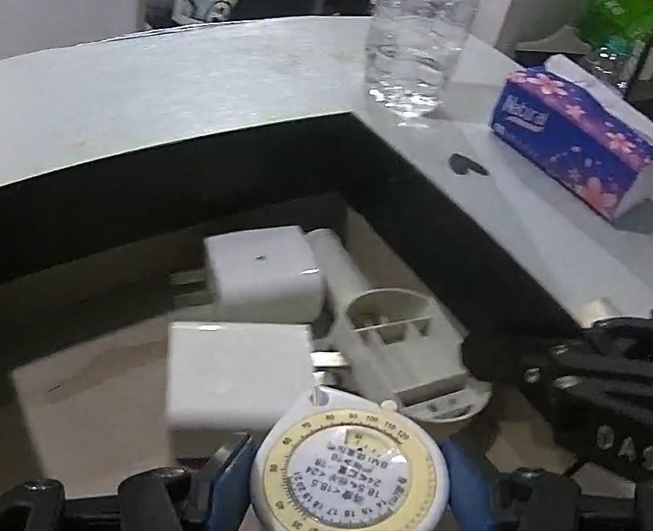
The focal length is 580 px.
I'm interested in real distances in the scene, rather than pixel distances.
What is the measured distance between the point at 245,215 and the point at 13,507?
0.605 ft

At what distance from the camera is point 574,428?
13.9 centimetres

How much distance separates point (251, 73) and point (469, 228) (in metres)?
0.255

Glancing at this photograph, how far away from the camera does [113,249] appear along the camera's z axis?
0.222m

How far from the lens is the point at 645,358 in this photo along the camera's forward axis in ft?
0.580

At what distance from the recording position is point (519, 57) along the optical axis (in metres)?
1.651

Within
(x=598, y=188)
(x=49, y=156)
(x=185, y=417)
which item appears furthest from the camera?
(x=598, y=188)

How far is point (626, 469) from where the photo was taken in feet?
0.393

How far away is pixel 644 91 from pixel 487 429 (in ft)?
4.807

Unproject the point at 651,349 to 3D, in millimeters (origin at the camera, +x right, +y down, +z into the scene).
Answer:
(111, 27, 176)

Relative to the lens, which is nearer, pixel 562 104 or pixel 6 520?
pixel 6 520

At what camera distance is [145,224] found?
0.225 metres

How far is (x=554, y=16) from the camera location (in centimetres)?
161.9

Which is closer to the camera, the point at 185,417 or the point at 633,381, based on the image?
the point at 633,381

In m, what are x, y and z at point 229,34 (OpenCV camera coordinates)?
(-0.081, -0.191, 0.451)

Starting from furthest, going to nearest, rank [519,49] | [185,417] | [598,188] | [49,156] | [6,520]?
[519,49] → [598,188] → [49,156] → [185,417] → [6,520]

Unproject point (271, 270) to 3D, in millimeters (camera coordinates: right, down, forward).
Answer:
(-21, 2, 225)

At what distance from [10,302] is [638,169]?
34.6cm

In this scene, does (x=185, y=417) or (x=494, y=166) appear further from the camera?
(x=494, y=166)

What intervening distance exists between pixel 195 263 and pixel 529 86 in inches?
10.02

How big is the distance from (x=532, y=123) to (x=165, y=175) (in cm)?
26.3

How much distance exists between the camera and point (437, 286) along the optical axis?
23.1cm

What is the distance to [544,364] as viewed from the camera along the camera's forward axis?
17.1 centimetres
